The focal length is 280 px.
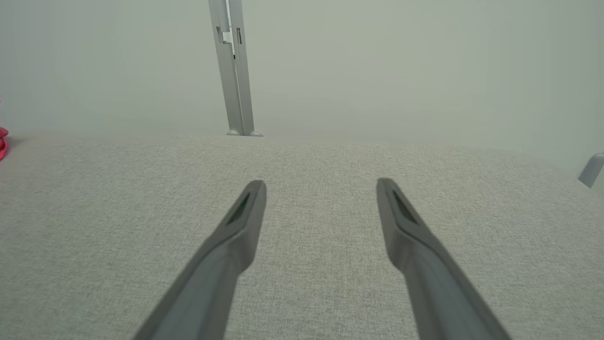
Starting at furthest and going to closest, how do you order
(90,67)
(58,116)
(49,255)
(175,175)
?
(58,116) > (90,67) > (175,175) > (49,255)

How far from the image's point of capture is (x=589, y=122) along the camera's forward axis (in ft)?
2.138

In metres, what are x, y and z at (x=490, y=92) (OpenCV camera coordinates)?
(0.458, -0.188, 0.652)

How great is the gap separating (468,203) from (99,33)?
894 millimetres

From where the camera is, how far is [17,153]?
0.413 meters

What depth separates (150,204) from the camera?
30.0cm

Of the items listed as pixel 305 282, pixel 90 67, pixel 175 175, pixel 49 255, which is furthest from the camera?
pixel 90 67

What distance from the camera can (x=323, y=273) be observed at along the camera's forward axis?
0.228 metres

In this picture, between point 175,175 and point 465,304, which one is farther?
point 175,175

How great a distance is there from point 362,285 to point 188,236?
6.32 inches

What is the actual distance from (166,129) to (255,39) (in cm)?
38.0

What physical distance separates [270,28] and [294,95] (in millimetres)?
166

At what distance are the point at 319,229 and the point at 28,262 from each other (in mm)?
258

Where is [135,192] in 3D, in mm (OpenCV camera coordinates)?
(-189, 26, 318)

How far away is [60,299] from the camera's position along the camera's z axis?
21.0cm

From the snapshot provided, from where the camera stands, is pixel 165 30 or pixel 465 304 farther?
pixel 165 30

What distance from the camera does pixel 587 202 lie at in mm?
323

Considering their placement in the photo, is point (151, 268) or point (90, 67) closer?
point (151, 268)

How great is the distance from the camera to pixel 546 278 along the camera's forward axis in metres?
0.225

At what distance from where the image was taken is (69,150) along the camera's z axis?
417mm

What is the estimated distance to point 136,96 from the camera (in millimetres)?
777

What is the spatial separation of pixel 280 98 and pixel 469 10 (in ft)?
1.554

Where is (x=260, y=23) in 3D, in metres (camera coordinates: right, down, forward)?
(-0.097, -0.341, 0.641)
